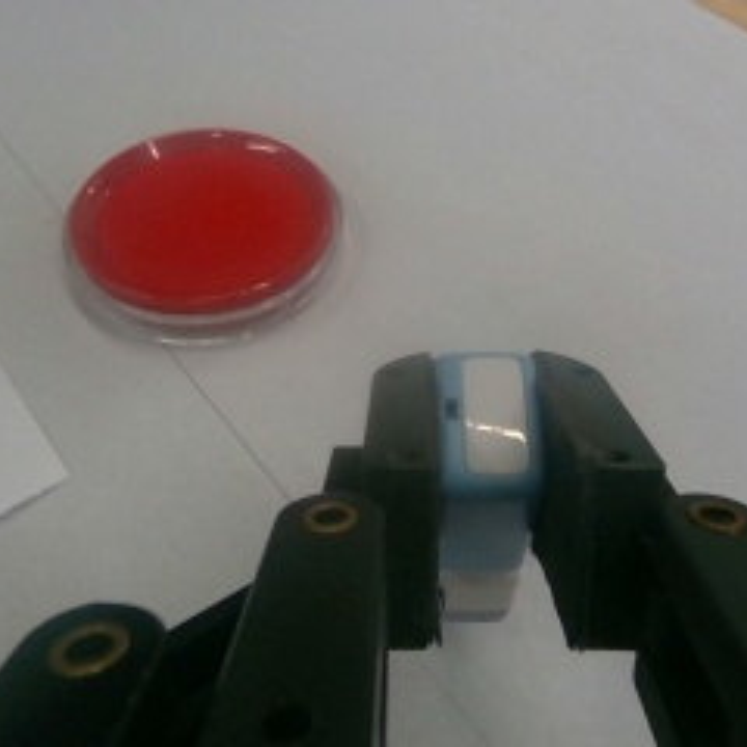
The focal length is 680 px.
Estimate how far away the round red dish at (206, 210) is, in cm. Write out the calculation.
Real span ≈ 7.5 cm
Edge pixels: (70, 227), (334, 227)
Span in pixels = 334 - 70 = 264 px
Depth = focal length · real span / span in pixels = 680 · 7.5 / 264 = 19.3 cm
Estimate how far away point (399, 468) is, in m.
0.075
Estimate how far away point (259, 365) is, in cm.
18.6
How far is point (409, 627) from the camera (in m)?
0.079
